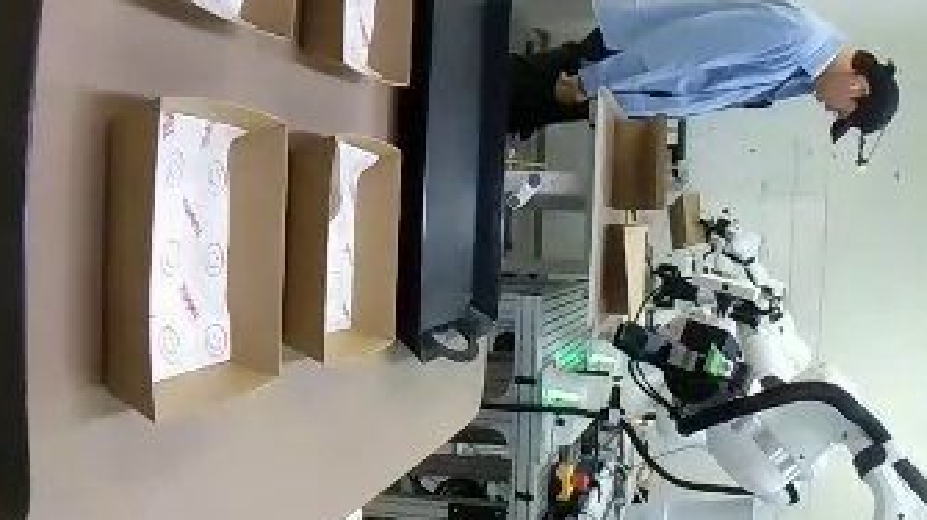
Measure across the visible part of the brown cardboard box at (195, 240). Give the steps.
True span ≈ 15.6 cm
Edges: (192, 411), (199, 101)
Apparent span = √((199 − 192)² + (411 − 101)²) = 310 px
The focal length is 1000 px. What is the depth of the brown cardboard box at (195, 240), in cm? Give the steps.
Depth = focal length × true span / apparent span = 1000 × 15.6 / 310 = 50.3 cm
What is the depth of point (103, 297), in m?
0.430
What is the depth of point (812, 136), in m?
4.848
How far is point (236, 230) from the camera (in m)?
0.536
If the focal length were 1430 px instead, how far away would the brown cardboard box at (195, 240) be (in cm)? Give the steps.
Depth = focal length × true span / apparent span = 1430 × 15.6 / 310 = 72.0 cm
